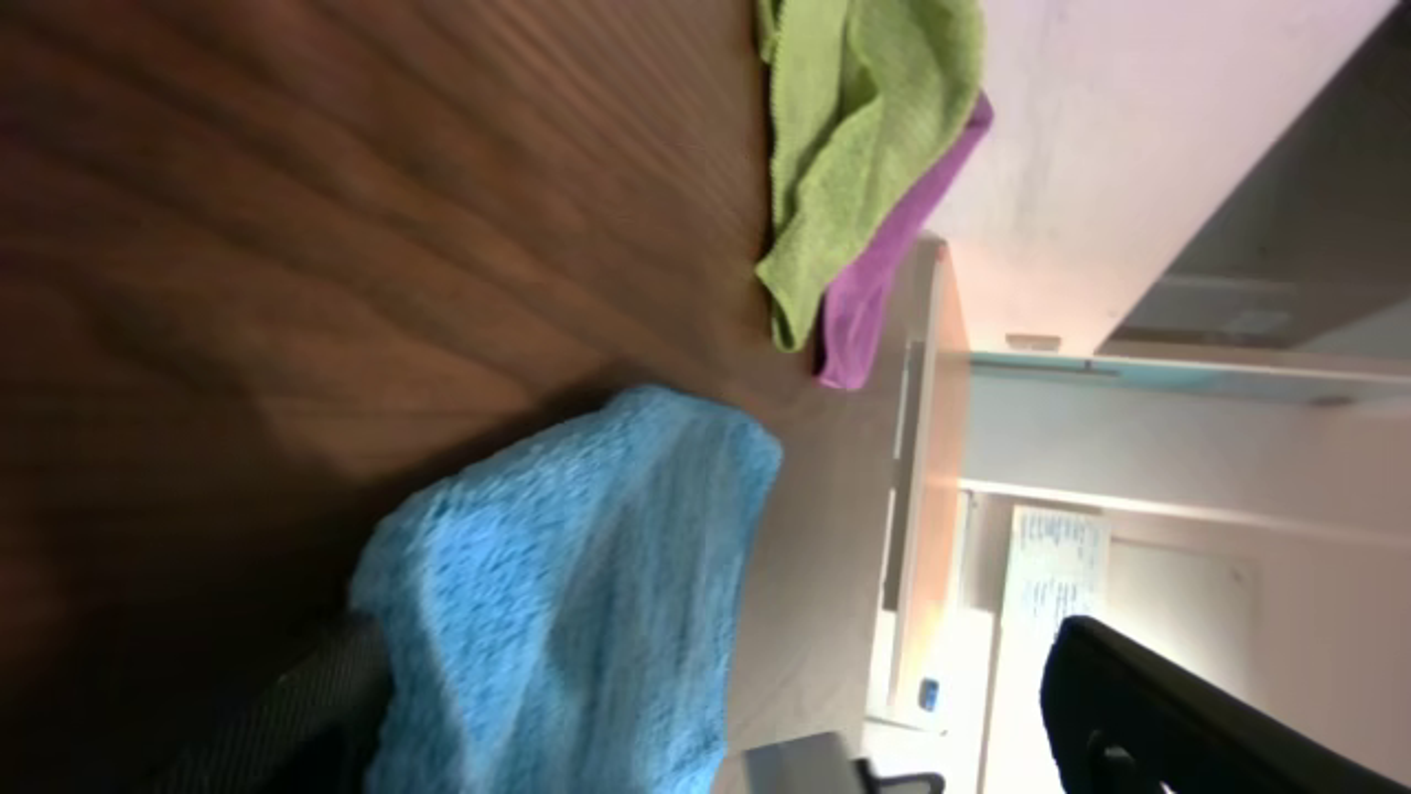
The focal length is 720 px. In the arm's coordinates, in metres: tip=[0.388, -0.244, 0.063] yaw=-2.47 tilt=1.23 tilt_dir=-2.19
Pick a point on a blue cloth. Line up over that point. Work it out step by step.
Blue cloth: at (536, 532)
Spot straight below the gripper: (393, 586)
Error right in the image ≈ 0.031 m
Error up in the image ≈ -0.001 m
Image right, in the arm's axes = (cos(yaw), sin(yaw)) = (cos(-2.47), sin(-2.47)) = (-0.783, -0.622)
Image up, in the arm's axes = (-sin(yaw), cos(yaw)) = (0.622, -0.783)
Move = error right * image right + error up * image up = 0.031 * (-0.783, -0.622) + (-0.001) * (0.622, -0.783) = (-0.025, -0.018) m
Target = tip + move = (0.388, -0.244) + (-0.025, -0.018) = (0.363, -0.262) m
Length of the move = sqrt((-0.025)^2 + (-0.018)^2) = 0.031 m
Lined up before moving (within 0.02 m)? 0.031 >= 0.02, so no
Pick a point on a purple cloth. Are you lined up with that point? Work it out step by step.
Purple cloth: at (854, 298)
Spot straight below the gripper: (393, 586)
Error right in the image ≈ 0.408 m
Error up in the image ≈ 0.027 m
Image right, in the arm's axes = (cos(yaw), sin(yaw)) = (cos(-2.47), sin(-2.47)) = (-0.783, -0.622)
Image up, in the arm's axes = (-sin(yaw), cos(yaw)) = (0.622, -0.783)
Move = error right * image right + error up * image up = 0.408 * (-0.783, -0.622) + 0.027 * (0.622, -0.783) = (-0.303, -0.275) m
Target = tip + move = (0.388, -0.244) + (-0.303, -0.275) = (0.085, -0.519) m
Length of the move = sqrt((-0.303)^2 + (-0.275)^2) = 0.409 m
Lined up (within 0.02 m)? 0.409 >= 0.02, so no
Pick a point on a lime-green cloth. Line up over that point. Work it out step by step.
Lime-green cloth: at (874, 58)
Spot straight below the gripper: (393, 586)
Error right in the image ≈ 0.370 m
Error up in the image ≈ 0.168 m
Image right, in the arm's axes = (cos(yaw), sin(yaw)) = (cos(-2.47), sin(-2.47)) = (-0.783, -0.622)
Image up, in the arm's axes = (-sin(yaw), cos(yaw)) = (0.622, -0.783)
Move = error right * image right + error up * image up = 0.370 * (-0.783, -0.622) + 0.168 * (0.622, -0.783) = (-0.185, -0.362) m
Target = tip + move = (0.388, -0.244) + (-0.185, -0.362) = (0.203, -0.606) m
Length of the move = sqrt((-0.185)^2 + (-0.362)^2) = 0.407 m
Lined up before moving (within 0.02 m)? 0.407 >= 0.02, so no
